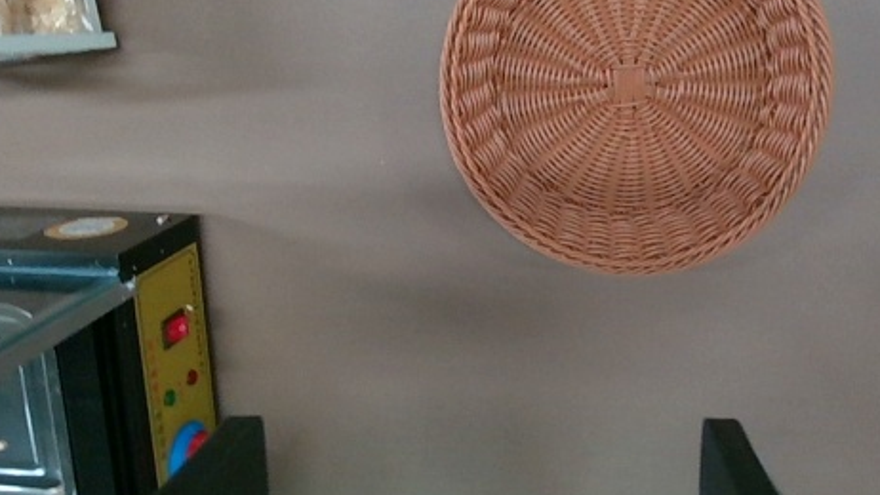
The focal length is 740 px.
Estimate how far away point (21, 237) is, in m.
0.587
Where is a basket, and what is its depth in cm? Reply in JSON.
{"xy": [639, 50], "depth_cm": 58.7}
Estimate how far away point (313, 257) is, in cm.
66.7
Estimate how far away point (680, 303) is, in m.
0.652
